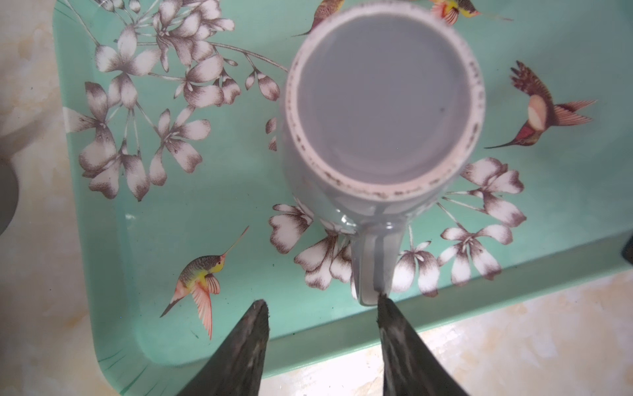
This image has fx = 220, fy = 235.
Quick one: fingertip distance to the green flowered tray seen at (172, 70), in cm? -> Estimated at 20.0 cm.
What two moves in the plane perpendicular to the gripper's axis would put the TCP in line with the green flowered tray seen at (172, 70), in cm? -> Go 11.8 cm left and 8.8 cm up.
